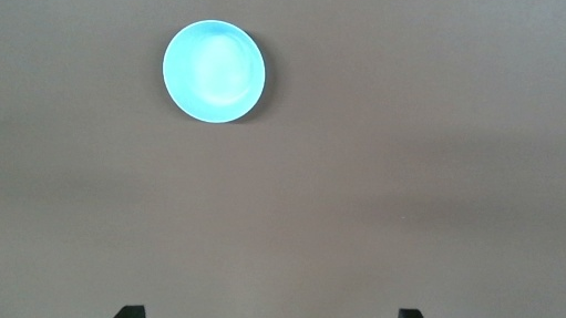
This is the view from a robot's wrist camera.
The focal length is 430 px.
Would the light blue bowl near x=214, y=65 make it through a 20 cm-wide passage? Answer: Yes
